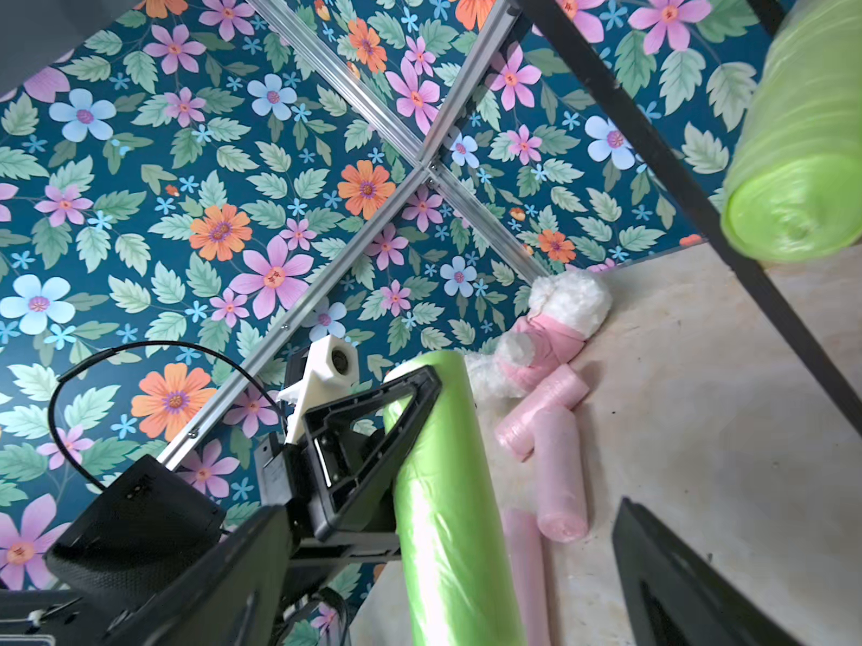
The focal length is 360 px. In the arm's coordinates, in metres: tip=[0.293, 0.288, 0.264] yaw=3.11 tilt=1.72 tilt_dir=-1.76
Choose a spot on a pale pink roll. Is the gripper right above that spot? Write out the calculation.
Pale pink roll: at (563, 389)
Going straight down, the gripper lands: below the picture
Error right in the picture ~ 0.010 m
Error up in the picture ~ 0.362 m
Picture right, in the arm's axes = (cos(yaw), sin(yaw)) = (cos(3.11), sin(3.11)) = (-1.000, 0.032)
Picture up, in the arm's axes = (-sin(yaw), cos(yaw)) = (-0.032, -1.000)
Move = error right * picture right + error up * picture up = 0.010 * (-1.000, 0.032) + 0.362 * (-0.032, -1.000) = (-0.022, -0.362) m
Target = tip + move = (0.293, 0.288) + (-0.022, -0.362) = (0.271, -0.074) m
Distance to move = sqrt((-0.022)**2 + (-0.362)**2) = 0.363 m
Lined up (within 0.02 m)? 0.363 >= 0.02, so no
